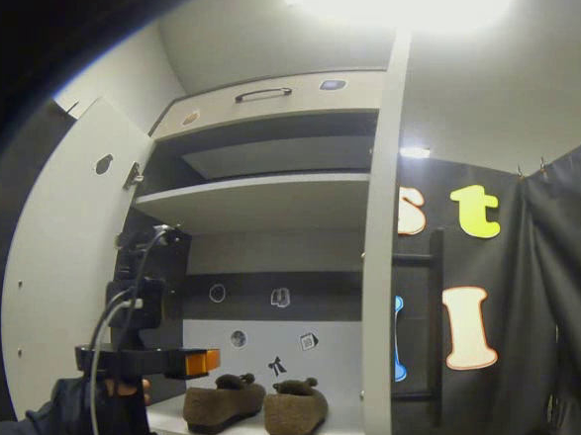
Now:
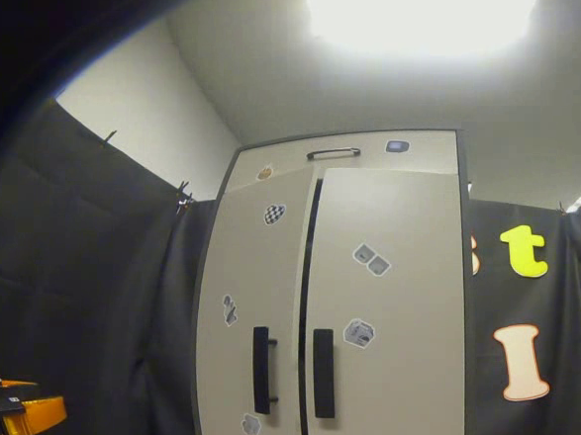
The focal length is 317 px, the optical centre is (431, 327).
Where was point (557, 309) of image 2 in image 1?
[509, 273]
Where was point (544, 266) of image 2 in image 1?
[497, 227]
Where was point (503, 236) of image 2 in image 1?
[453, 195]
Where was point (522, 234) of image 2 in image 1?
[474, 194]
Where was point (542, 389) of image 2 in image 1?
[490, 357]
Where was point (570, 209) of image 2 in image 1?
[529, 173]
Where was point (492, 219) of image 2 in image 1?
[443, 178]
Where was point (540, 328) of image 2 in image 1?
[489, 292]
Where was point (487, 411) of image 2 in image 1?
[427, 380]
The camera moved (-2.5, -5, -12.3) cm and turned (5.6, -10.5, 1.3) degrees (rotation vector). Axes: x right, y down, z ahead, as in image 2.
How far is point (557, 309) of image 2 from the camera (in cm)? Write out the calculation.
Match in image 1: (509, 273)
Lens distortion: too large to triangulate
Depth ≈ 131.4 cm
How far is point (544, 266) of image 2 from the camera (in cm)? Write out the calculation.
Match in image 1: (497, 227)
Lens distortion: too large to triangulate
Depth ≈ 135.3 cm
